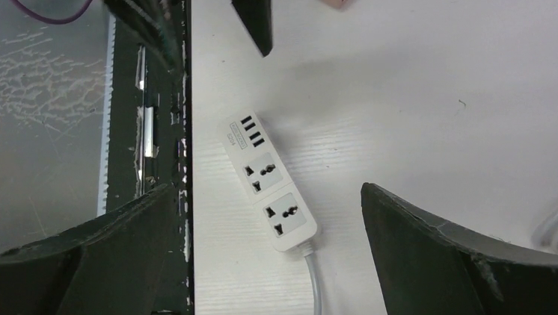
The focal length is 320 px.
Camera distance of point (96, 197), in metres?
The camera is 0.411 metres from point (96, 197).

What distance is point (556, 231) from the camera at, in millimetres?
Estimated at 268 millimetres.

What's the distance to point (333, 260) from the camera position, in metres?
Estimated at 0.327 metres.

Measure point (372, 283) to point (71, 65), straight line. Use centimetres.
Straight line: 51.2 centimetres.

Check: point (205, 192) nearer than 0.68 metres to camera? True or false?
true

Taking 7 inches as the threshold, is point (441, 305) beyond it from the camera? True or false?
false

